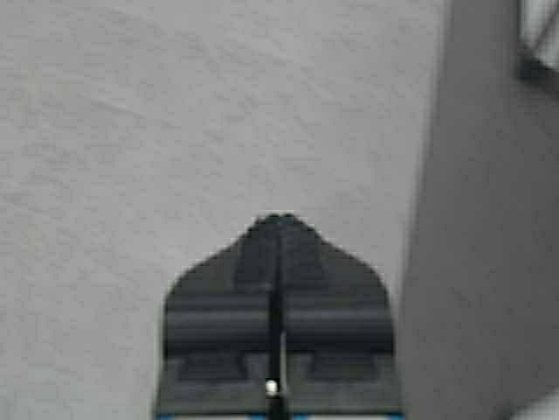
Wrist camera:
Input: Give me the range from the camera to the surface at (423, 36). A rough figure will do.
Output: approx. 5 ft
Input: Depth of the surface at (479, 139) from the viewer? A rough figure will do.
Output: approx. 4 ft
Input: So how far away from us is the surface at (410, 82) in this picture? A rough figure will do.
Output: approx. 4 ft
Input: Determine the distance from the surface at (390, 108) to the surface at (423, 36). A rough figure will do.
Output: approx. 1 ft
Input: What's the z-distance of the surface at (390, 108) from the camera? A rough figure will do.
Output: approx. 4 ft
